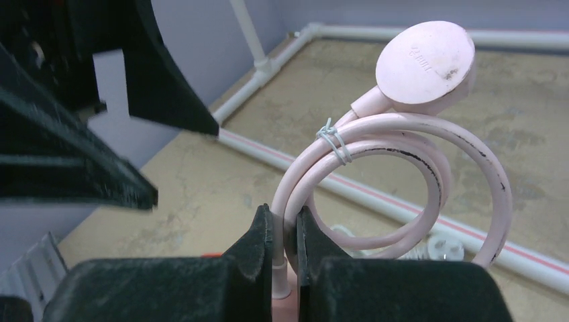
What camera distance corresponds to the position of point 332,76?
0.602 meters

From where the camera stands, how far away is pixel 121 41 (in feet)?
0.663

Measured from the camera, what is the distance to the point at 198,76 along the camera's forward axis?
66.9 centimetres

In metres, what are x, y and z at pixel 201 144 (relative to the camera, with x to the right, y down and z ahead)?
(-0.179, -0.042, 0.590)

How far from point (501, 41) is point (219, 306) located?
0.623 metres

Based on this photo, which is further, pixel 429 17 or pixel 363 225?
pixel 429 17

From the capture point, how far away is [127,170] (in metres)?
0.137

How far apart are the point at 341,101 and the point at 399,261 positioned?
1.724ft

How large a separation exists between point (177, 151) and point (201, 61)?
0.720 ft

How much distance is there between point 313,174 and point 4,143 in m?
0.132

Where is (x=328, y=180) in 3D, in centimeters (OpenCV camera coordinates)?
(5.2, 2.1, 39.8)

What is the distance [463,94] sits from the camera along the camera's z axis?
10.6 cm

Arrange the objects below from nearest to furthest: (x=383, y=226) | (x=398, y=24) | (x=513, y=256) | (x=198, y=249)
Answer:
(x=513, y=256) < (x=383, y=226) < (x=198, y=249) < (x=398, y=24)

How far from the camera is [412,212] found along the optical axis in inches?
12.99

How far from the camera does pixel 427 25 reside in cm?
11.0

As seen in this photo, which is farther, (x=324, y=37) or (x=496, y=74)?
(x=324, y=37)

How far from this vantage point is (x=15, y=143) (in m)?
0.123

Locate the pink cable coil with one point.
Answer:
(306, 168)
